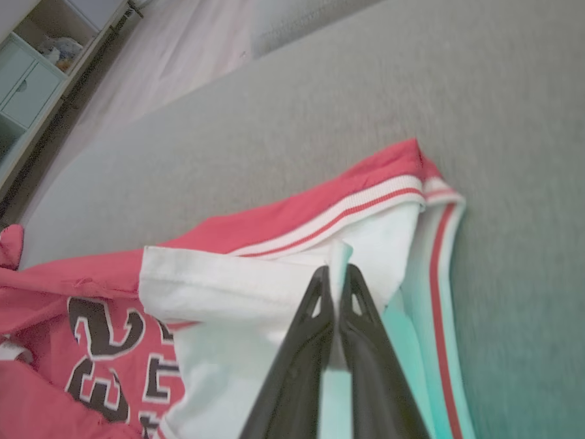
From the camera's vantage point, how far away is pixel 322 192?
178mm

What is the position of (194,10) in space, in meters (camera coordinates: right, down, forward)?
(-0.587, -1.272, 2.140)

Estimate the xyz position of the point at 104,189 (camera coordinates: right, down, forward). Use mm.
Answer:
(-211, -33, 394)

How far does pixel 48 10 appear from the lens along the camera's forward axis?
234.6cm

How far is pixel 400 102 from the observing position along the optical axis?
202mm

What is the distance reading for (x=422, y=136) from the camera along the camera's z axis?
17.9 centimetres

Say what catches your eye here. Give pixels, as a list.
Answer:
- garment [280, 289]

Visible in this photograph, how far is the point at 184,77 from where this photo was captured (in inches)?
63.75

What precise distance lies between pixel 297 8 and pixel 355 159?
39.3 cm

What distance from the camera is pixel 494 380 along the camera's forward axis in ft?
0.36

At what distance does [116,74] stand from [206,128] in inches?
94.39

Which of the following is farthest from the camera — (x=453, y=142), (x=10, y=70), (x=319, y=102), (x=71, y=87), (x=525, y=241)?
(x=71, y=87)

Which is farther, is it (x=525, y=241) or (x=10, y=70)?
(x=10, y=70)

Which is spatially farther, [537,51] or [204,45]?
[204,45]

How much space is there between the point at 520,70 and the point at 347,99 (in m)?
0.11

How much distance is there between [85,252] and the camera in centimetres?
33.5

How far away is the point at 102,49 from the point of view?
2830mm

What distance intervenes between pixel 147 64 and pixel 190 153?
81.70 inches
